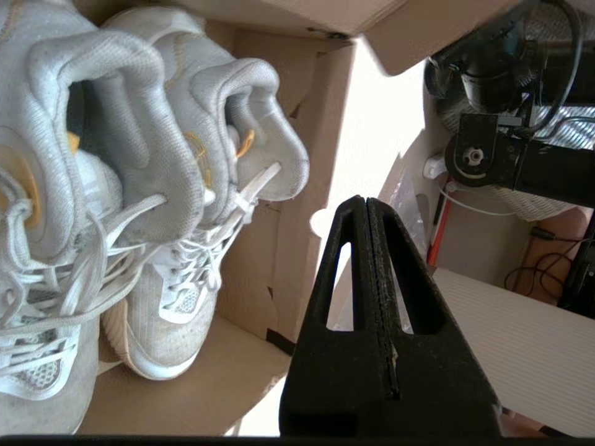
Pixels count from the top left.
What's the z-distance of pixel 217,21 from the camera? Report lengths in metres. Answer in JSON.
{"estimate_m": 0.260}
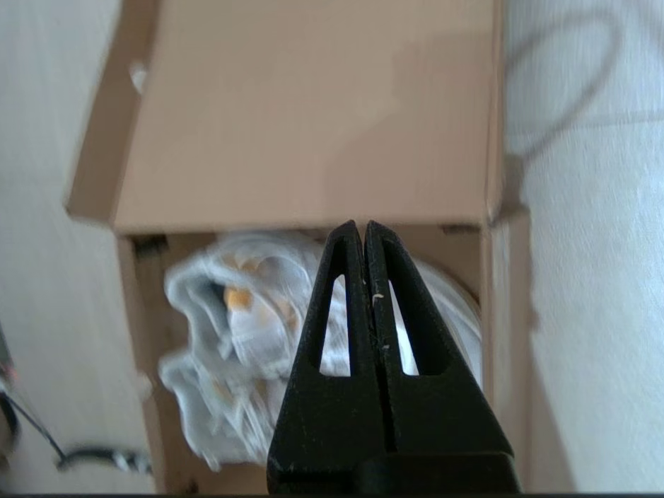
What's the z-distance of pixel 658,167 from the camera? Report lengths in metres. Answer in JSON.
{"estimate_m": 0.300}
